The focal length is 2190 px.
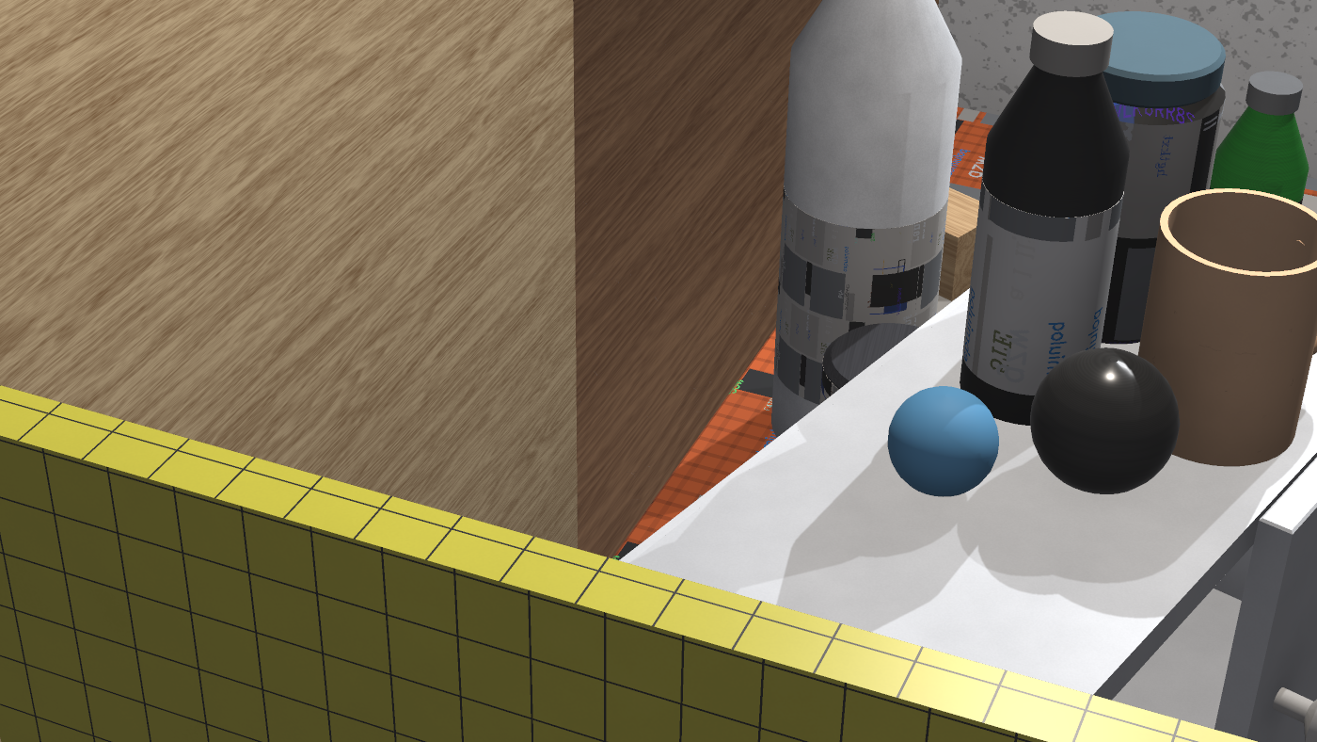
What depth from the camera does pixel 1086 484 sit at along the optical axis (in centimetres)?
83.5

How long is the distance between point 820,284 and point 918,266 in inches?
2.06

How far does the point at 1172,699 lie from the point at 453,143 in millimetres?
710

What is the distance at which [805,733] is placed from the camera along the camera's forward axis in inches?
21.22

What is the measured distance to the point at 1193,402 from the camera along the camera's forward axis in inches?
33.86

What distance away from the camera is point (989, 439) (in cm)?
83.2

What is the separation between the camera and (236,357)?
4.376ft

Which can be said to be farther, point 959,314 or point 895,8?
point 895,8

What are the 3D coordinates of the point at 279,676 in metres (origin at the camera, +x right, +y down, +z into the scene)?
(-0.105, 0.085, 0.609)

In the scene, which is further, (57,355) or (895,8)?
(57,355)

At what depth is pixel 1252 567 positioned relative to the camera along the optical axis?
0.856 metres

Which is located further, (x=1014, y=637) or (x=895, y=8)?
(x=895, y=8)

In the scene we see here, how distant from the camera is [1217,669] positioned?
106.5 cm

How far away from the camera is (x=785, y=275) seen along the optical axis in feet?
3.882

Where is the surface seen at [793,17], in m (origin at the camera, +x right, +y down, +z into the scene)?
(0.230, -0.601, 3.725)

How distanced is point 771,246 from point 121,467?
253.1 cm

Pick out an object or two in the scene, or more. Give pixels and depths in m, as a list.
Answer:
- ball (943,441): 0.825 m

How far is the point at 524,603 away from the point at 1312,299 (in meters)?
0.410
